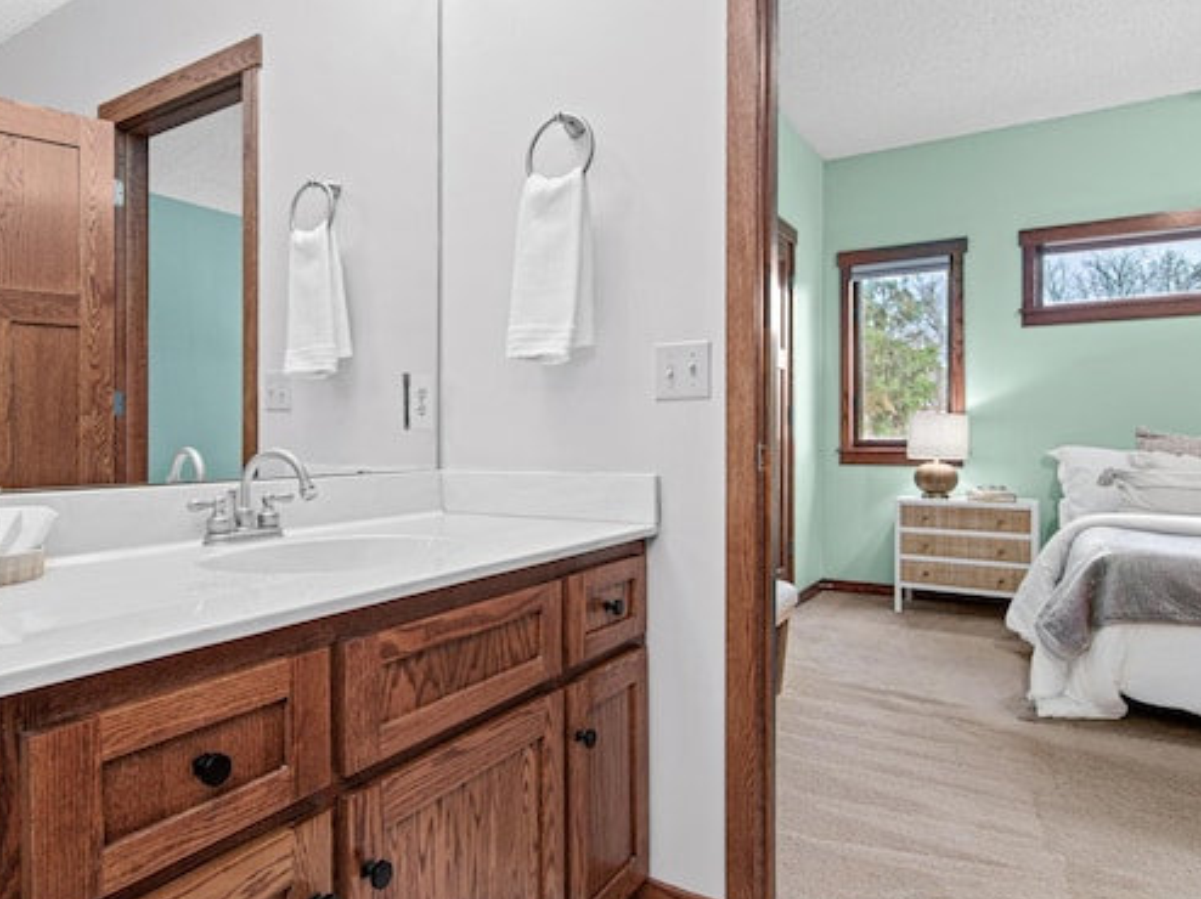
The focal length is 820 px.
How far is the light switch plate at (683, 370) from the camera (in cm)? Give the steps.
Endpoints: (683, 341), (683, 400)
True span ≈ 11.8 cm
Span in the image = 400 − 341 = 59 px
Distance from the camera = focal length × true span / span in the image = 820 × 11.8 / 59 = 164.0 cm
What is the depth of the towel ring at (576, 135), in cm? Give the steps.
Endpoints: (527, 143), (595, 143)
True span ≈ 14.7 cm
Span in the image = 595 − 527 = 68 px
Distance from the camera = focal length × true span / span in the image = 820 × 14.7 / 68 = 177.3 cm
